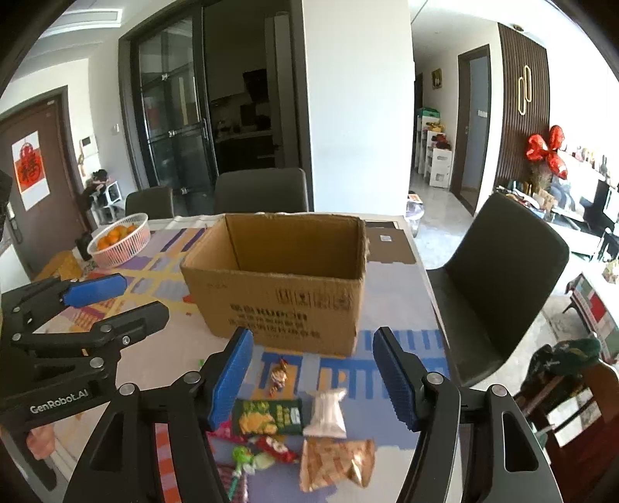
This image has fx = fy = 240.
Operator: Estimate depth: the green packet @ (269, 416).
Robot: 0.245 m.
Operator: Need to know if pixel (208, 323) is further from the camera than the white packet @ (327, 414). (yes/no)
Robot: Yes.
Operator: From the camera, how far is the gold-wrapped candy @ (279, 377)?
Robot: 0.293 m.
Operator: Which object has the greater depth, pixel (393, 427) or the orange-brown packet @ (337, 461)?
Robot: Pixel (393, 427).
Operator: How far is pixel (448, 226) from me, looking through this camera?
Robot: 2.176 m.
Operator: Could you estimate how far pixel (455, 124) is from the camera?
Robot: 2.486 m.
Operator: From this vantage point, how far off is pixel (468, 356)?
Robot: 0.530 m.
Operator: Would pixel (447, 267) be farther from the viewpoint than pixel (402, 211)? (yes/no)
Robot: No.
